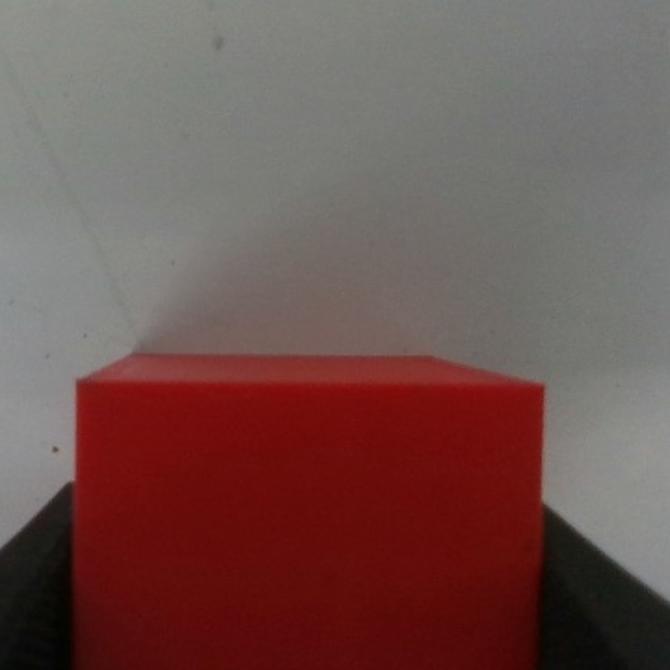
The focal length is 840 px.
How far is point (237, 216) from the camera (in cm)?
13.6
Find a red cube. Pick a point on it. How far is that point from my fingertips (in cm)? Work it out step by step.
Where the fingertips would meet: at (287, 557), depth ≈ 11.9 cm
Red cube: at (308, 490), depth ≈ 9.3 cm
Forward = object depth - fingertip depth = 9.3 - 11.9 = -2.6 cm
Right of the fingertips ≈ 0.1 cm
Down from the fingertips ≈ -1.4 cm
Straight-line distance = sqrt(forward^2 + right^2 + down^2) = sqrt((-2.6)^2 + 0.1^2 + (-1.4)^2) = 3.0 cm
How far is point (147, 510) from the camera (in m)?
0.093
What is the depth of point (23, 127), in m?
0.134
